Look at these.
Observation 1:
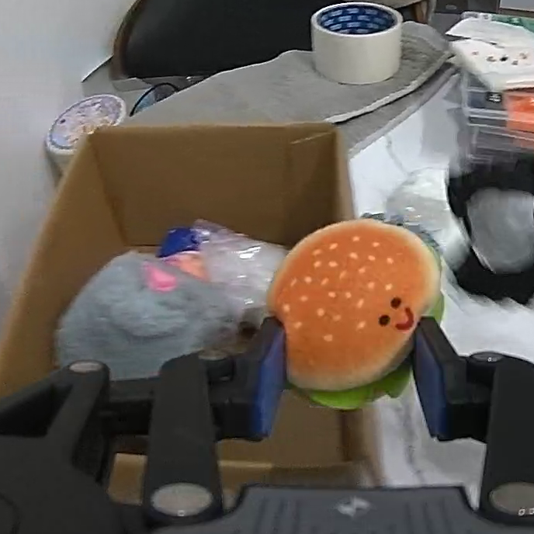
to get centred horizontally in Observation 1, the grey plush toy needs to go right.
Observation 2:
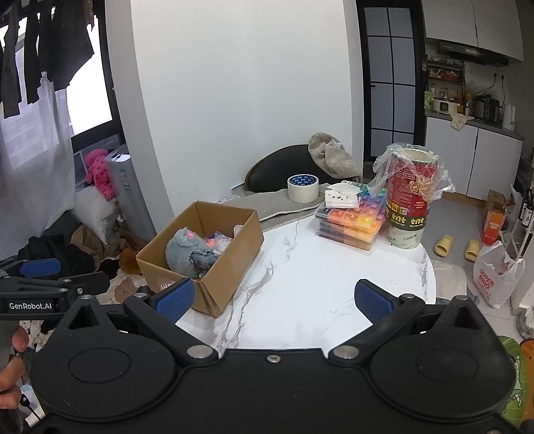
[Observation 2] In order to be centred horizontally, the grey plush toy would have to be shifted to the right.
